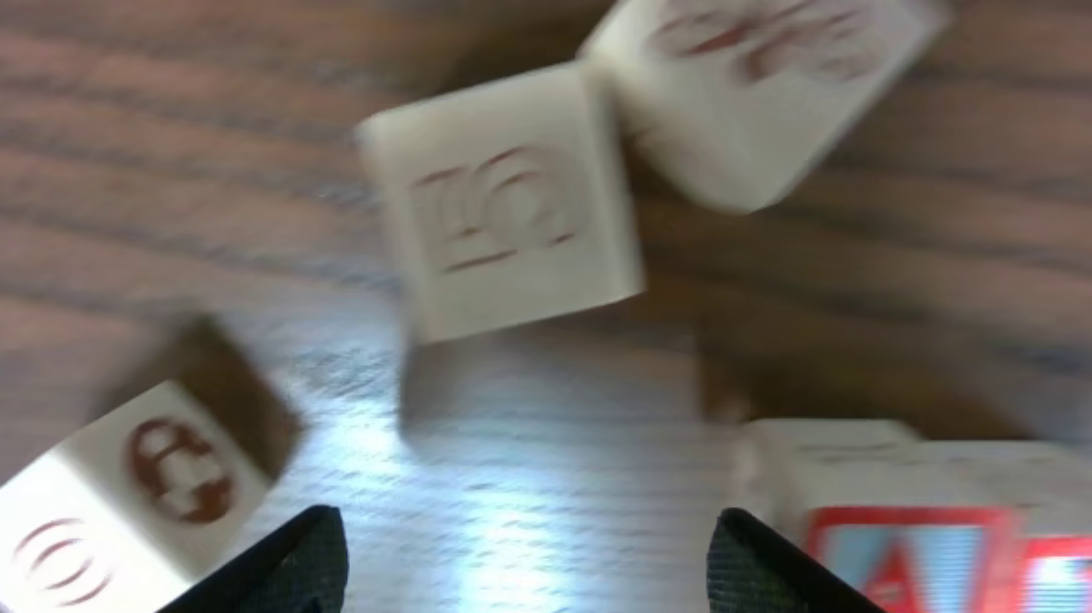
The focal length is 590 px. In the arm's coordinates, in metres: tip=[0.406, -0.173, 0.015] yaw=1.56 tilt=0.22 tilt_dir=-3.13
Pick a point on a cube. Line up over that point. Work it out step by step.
Cube: pixel (106, 528)
Going straight down, the gripper lands at: (516, 471)
Error right in the picture ≈ -0.062 m
Error up in the picture ≈ 0.004 m
Picture right, in the arm's axes = (cos(yaw), sin(yaw)) = (cos(1.56), sin(1.56)) = (0.011, 1.000)
Picture up, in the arm's axes = (-sin(yaw), cos(yaw)) = (-1.000, 0.011)
Move = error right · picture right + error up · picture up = -0.062 · (0.011, 1.000) + 0.004 · (-1.000, 0.011) = (-0.005, -0.062) m
Target = tip + move = (0.406, -0.173) + (-0.005, -0.062) = (0.401, -0.235) m
Distance to move = √((-0.005)² + (-0.062)²) = 0.062 m
Lined up before the move (within 0.02 m)? 0.062 ≥ 0.02, so no
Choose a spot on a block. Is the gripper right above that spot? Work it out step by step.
Block: pixel (494, 164)
Going straight down, the gripper lands at: (516, 471)
Error right in the picture ≈ -0.004 m
Error up in the picture ≈ 0.058 m
Picture right, in the arm's axes = (cos(yaw), sin(yaw)) = (cos(1.56), sin(1.56)) = (0.011, 1.000)
Picture up, in the arm's axes = (-sin(yaw), cos(yaw)) = (-1.000, 0.011)
Move = error right · picture right + error up · picture up = -0.004 · (0.011, 1.000) + 0.058 · (-1.000, 0.011) = (-0.058, -0.003) m
Target = tip + move = (0.406, -0.173) + (-0.058, -0.003) = (0.348, -0.176) m
Distance to move = √((-0.058)² + (-0.003)²) = 0.058 m
Lined up (within 0.02 m)? 0.058 ≥ 0.02, so no
